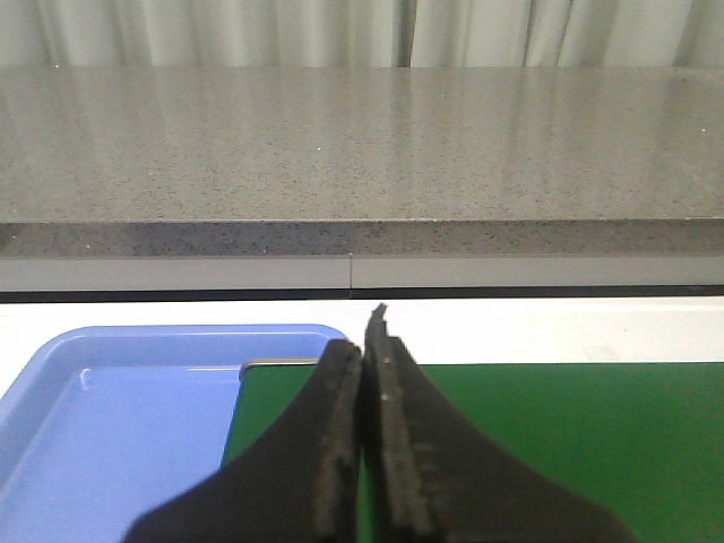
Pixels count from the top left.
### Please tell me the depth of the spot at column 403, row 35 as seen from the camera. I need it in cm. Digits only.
108.5

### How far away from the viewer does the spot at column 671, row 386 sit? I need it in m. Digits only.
0.376

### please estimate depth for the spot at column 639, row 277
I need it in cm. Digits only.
58.3

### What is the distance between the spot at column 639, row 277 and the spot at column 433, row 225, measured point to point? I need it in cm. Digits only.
23.1

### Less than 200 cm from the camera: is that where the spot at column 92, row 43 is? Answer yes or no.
yes

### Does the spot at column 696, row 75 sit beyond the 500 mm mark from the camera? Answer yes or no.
yes

